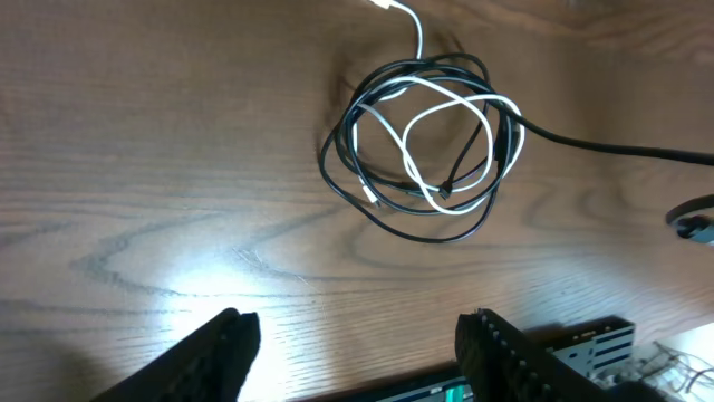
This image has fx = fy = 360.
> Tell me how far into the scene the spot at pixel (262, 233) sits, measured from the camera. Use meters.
0.323
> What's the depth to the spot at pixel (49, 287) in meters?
0.268
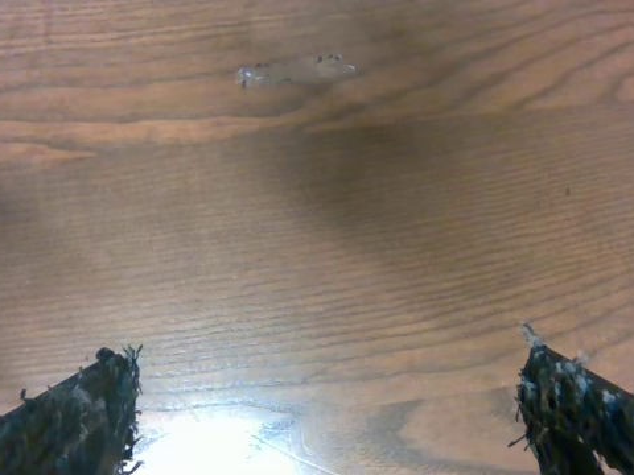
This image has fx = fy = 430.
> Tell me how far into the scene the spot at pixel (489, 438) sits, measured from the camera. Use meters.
0.263
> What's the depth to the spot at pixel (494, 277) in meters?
0.278
